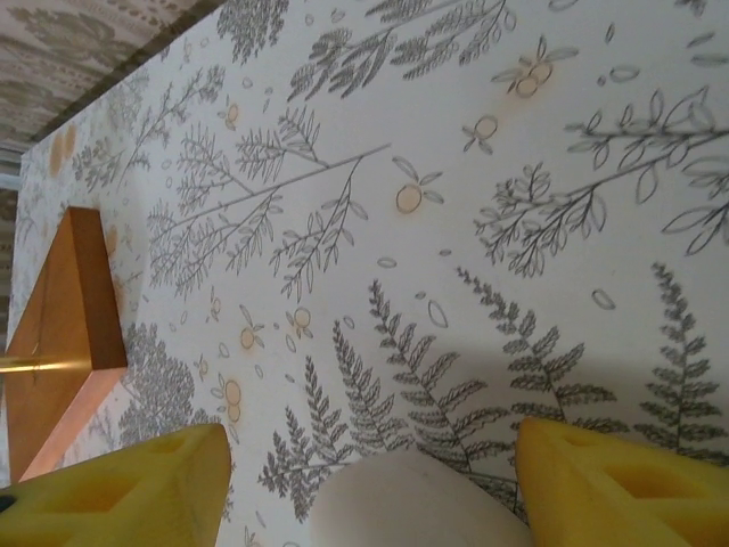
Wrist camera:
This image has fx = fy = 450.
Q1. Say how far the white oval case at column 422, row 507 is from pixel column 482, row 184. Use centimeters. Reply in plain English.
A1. Measured point to point, the white oval case at column 422, row 507 and pixel column 482, row 184 are 7.5 cm apart.

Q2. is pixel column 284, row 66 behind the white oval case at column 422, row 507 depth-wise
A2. Yes.

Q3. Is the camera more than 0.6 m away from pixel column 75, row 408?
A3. No.

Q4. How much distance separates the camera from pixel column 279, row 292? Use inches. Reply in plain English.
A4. The range from the camera to pixel column 279, row 292 is 6.4 in.

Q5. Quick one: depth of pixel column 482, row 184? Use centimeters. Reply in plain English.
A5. The depth of pixel column 482, row 184 is 11.1 cm.

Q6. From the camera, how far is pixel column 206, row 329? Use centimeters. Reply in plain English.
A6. Measured from the camera, pixel column 206, row 329 is 19.6 cm away.

